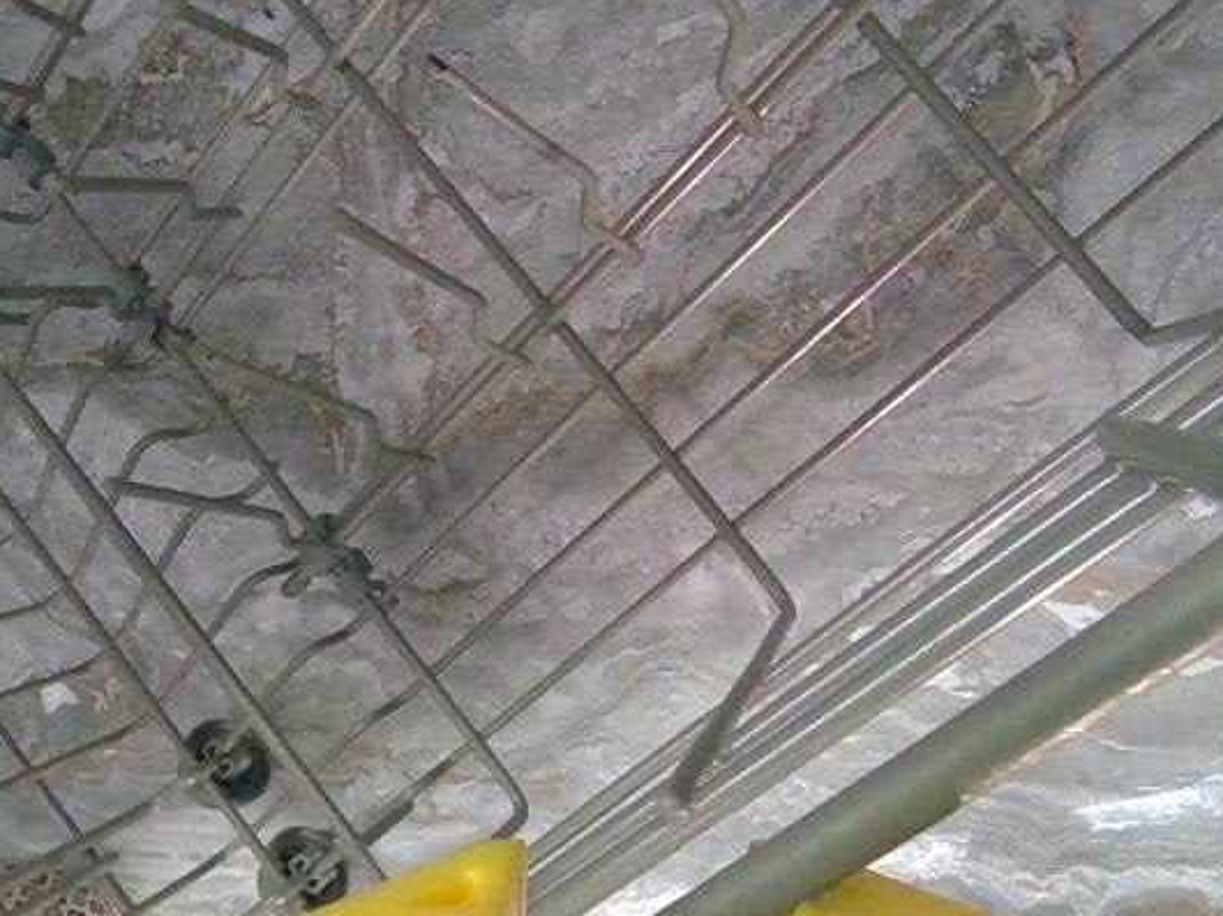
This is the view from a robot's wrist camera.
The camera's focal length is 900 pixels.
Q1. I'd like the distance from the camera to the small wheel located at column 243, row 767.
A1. About 365mm

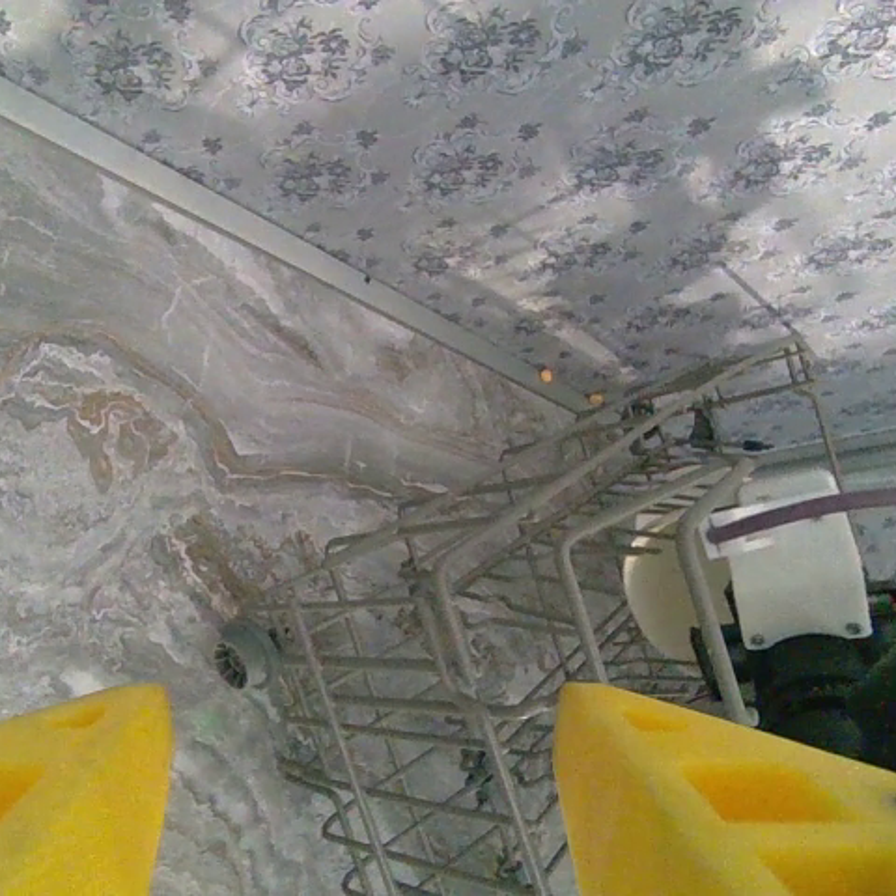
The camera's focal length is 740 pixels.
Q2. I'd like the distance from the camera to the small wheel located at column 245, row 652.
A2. About 335mm

